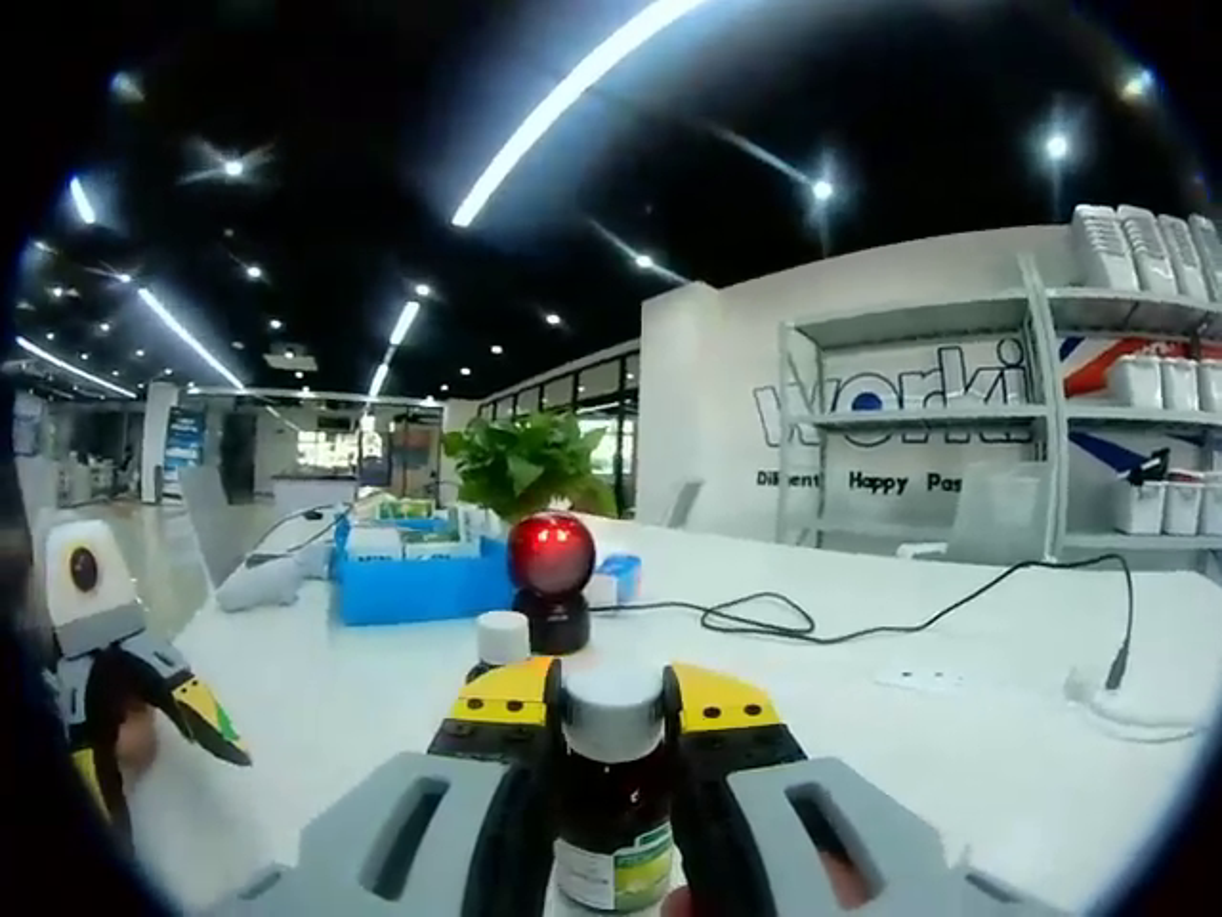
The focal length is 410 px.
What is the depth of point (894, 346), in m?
2.025
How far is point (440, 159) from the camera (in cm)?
182.7
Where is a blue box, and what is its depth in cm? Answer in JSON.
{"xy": [440, 587], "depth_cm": 41.5}
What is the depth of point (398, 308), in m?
3.873
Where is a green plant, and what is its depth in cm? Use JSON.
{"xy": [520, 463], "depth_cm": 70.1}
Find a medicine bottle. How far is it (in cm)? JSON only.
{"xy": [503, 631], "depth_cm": 18.7}
